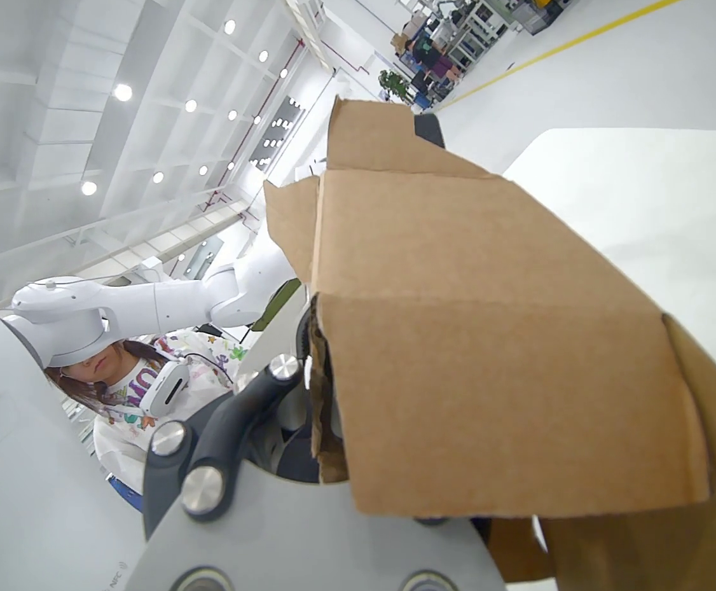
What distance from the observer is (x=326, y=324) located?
0.211ft

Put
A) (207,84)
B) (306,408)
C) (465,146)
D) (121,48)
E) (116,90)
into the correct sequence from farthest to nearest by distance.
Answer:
(207,84), (116,90), (121,48), (465,146), (306,408)

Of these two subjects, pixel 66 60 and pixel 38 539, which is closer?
pixel 38 539

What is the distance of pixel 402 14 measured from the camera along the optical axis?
302.9 centimetres

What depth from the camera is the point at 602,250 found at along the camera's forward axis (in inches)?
11.60

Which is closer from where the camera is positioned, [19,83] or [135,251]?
[19,83]

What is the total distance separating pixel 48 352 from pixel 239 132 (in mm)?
6420

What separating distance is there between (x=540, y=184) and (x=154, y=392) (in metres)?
0.95

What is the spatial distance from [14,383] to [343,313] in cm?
45.2

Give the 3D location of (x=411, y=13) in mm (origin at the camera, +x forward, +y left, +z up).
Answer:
(2998, -587, 3034)

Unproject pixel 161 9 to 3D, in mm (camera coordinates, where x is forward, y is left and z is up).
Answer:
(3145, 2412, 3529)

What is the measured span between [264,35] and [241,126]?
1605mm

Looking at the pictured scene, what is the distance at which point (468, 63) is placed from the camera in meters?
2.90

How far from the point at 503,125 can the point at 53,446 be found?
229.5cm

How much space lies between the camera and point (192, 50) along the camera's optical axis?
376.8cm

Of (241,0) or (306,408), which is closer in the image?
(306,408)

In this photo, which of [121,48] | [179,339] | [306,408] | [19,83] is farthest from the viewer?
[121,48]

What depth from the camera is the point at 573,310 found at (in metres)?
0.07

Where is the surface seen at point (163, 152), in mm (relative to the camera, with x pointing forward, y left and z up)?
(4548, 3180, 2349)

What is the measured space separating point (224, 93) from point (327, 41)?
191.8 centimetres

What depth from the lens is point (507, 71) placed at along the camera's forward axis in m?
2.16

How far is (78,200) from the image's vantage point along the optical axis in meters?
3.86

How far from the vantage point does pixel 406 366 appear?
62mm
